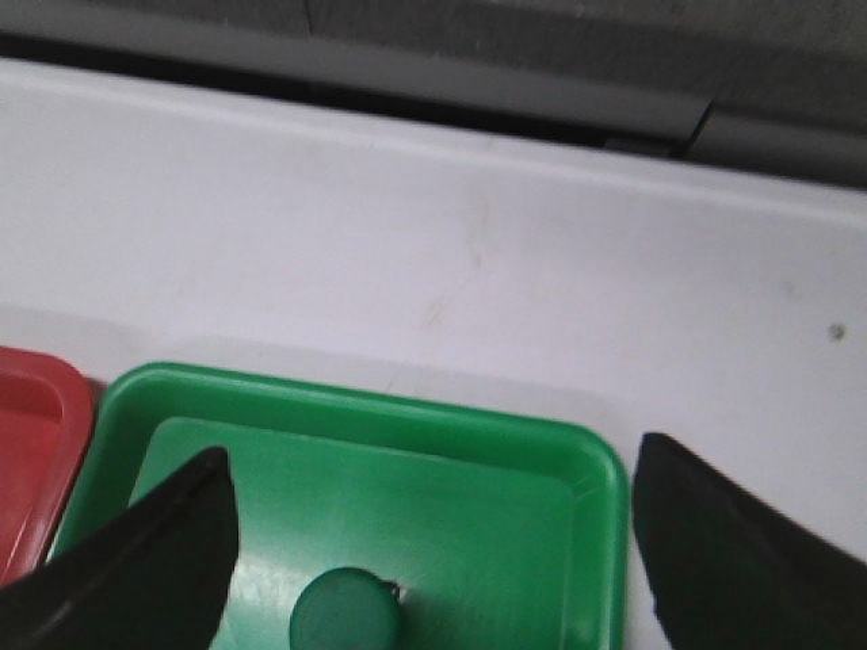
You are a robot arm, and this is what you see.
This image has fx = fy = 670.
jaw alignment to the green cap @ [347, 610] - left 3.2 cm; down 10.7 cm
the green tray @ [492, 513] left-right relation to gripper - right
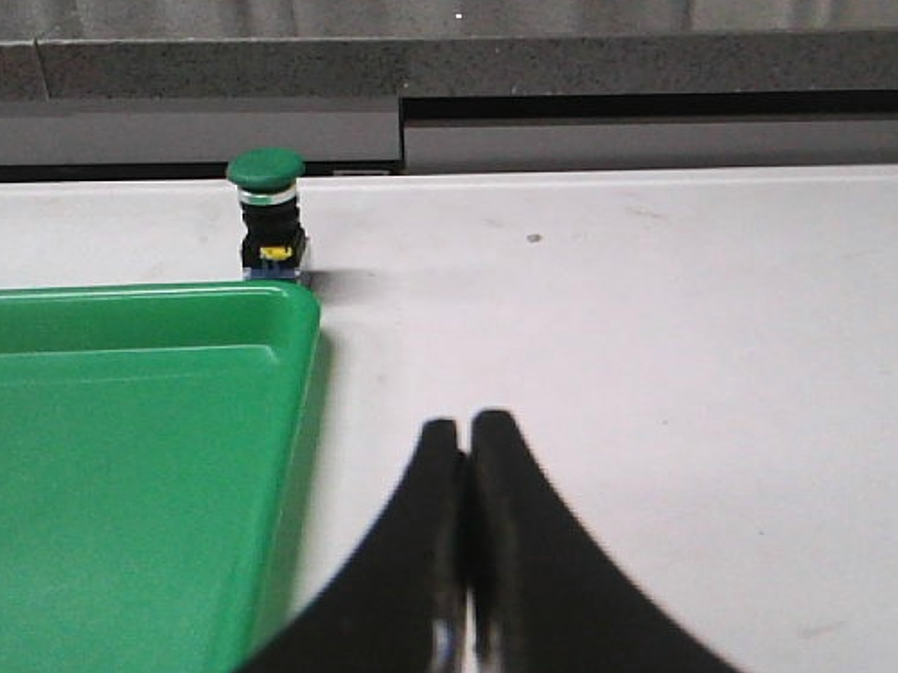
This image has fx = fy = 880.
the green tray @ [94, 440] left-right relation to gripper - left
